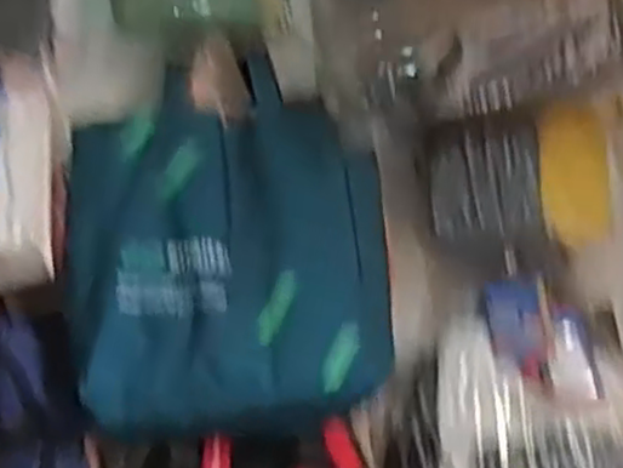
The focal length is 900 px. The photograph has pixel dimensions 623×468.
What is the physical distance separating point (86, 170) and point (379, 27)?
17.44 inches

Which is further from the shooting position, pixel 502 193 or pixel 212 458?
pixel 502 193

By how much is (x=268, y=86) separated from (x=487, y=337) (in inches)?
17.80

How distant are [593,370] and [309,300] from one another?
0.377m

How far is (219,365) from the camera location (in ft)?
3.421

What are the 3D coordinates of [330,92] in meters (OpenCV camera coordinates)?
(0.024, -0.182, 1.148)

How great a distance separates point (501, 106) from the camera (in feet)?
3.675

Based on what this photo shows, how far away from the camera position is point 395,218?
48.77 inches

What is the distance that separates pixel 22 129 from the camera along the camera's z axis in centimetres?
116.0

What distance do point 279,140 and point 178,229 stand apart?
20.1cm

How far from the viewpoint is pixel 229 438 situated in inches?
40.29

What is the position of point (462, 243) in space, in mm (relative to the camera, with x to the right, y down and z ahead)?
(199, 12, 1201)

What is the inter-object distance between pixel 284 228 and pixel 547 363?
14.66 inches

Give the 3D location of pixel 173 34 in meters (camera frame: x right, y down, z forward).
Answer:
(-0.192, -0.279, 1.235)

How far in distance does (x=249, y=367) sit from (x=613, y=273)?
53.8 cm

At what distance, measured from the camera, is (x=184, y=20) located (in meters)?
1.233

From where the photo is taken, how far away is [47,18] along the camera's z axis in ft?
4.161

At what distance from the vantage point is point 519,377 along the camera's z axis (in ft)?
3.798

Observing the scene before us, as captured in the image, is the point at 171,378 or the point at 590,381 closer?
the point at 171,378

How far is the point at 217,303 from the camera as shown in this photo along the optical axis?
3.508ft
